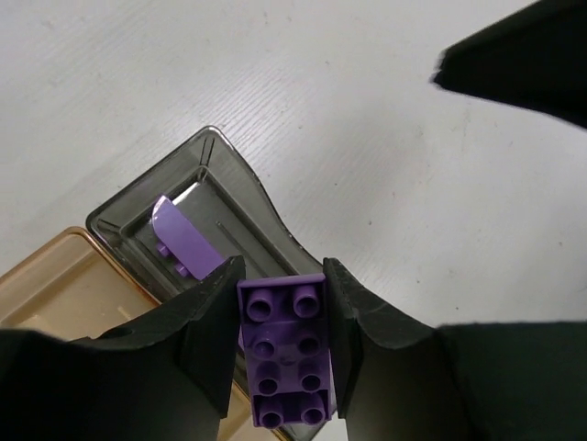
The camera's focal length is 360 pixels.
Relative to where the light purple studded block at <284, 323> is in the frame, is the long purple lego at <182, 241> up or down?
up
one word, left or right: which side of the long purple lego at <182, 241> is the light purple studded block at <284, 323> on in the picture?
right
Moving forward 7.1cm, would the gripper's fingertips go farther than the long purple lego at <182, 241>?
yes
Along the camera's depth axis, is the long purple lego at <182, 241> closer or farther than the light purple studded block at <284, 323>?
farther
